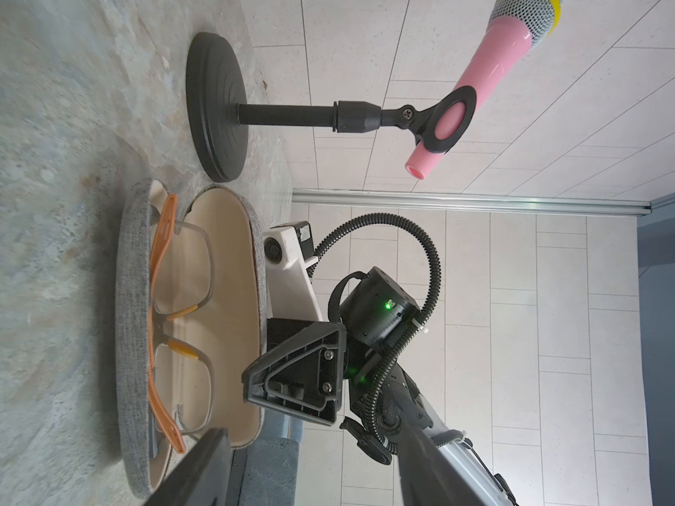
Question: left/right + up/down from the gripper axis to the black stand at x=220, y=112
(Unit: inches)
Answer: left 3.1; up 3.1

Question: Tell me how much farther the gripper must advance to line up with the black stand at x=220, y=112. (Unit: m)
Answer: 0.214

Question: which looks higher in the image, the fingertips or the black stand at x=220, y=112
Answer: the black stand at x=220, y=112

